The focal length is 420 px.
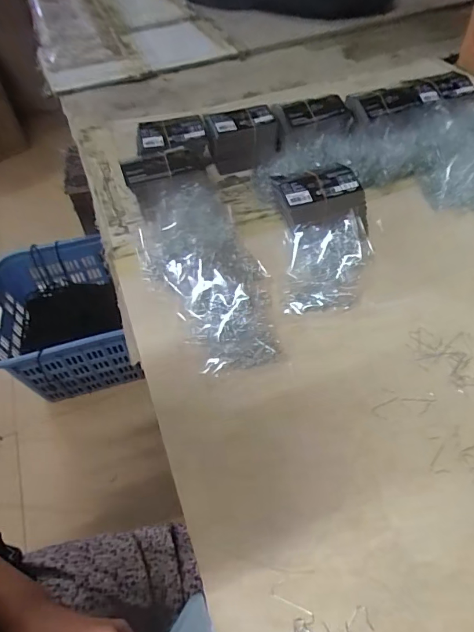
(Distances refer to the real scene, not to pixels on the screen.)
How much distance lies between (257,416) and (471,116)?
0.559m

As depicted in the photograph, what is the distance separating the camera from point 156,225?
0.526 meters

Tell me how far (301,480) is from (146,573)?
257 mm

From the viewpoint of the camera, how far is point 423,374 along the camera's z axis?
0.424 metres

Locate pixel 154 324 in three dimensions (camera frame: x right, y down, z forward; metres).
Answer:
(-0.095, 0.010, 0.488)

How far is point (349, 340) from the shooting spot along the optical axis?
454mm

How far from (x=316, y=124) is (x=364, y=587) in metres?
0.586

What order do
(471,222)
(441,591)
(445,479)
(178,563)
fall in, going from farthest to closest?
(471,222), (178,563), (445,479), (441,591)

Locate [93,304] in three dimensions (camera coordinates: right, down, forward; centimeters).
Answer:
(-46.4, -3.8, 136.4)

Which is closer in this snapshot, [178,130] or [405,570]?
[405,570]

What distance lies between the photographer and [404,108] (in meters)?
0.659

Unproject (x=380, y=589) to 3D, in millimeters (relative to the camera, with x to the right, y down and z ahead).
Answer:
(107, 203, 313)

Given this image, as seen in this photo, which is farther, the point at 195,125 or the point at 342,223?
the point at 195,125

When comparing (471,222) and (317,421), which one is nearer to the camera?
(317,421)

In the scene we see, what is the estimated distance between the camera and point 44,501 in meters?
1.065

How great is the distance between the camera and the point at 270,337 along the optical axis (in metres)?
0.454

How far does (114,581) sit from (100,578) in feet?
0.052

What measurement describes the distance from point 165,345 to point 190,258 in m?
0.108

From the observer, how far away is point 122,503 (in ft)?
3.485

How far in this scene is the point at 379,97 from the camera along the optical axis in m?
0.655

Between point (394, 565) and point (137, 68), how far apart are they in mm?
1053

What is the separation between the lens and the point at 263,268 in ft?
1.722

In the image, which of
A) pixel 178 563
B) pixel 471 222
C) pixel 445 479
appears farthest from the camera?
pixel 471 222
